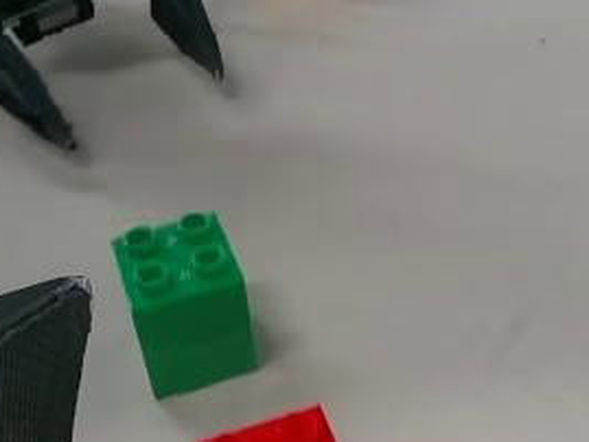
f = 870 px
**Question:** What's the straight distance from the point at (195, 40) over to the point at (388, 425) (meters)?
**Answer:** Approximately 0.194 meters

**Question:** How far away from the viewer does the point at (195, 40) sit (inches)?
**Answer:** Approximately 14.1 inches

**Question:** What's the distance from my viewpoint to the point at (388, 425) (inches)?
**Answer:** Approximately 9.0 inches

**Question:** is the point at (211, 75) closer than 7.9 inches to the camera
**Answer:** No

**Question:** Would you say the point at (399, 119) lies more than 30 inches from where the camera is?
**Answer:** No

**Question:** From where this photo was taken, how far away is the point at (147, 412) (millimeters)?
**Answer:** Approximately 239 millimeters

